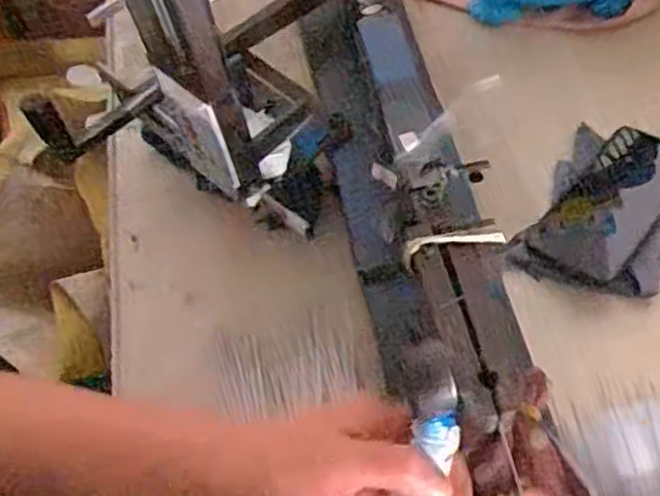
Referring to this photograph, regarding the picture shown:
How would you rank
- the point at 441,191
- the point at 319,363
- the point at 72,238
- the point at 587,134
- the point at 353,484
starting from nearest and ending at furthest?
the point at 353,484, the point at 441,191, the point at 319,363, the point at 587,134, the point at 72,238

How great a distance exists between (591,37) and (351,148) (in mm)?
304

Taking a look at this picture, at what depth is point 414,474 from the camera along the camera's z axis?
14.23 inches

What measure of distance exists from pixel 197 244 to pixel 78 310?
148 millimetres

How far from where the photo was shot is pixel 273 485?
367 mm

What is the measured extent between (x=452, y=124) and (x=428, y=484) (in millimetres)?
202

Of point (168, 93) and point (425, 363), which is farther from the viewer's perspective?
point (168, 93)

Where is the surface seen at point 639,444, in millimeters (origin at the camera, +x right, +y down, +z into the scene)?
(185, 117, 424)

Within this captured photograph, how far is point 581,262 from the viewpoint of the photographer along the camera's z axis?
559mm

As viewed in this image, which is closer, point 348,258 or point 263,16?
point 348,258

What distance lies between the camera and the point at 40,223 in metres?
0.741

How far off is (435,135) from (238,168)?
16.1 cm

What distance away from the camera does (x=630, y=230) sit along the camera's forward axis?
0.558 meters

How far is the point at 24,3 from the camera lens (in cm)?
115.7

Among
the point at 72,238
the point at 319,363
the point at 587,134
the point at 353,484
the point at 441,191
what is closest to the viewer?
the point at 353,484

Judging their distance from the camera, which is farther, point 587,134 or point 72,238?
point 72,238

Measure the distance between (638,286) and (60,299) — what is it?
19.80 inches

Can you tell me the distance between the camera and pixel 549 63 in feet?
2.344

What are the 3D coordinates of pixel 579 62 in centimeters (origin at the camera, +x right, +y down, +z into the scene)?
(25.1, -18.7, 70.7)

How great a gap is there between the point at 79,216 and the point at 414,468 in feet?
1.688

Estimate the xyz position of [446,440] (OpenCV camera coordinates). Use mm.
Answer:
(60, 99, 373)

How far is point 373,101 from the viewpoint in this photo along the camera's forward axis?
573mm

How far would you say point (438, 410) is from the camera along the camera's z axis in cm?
36.7
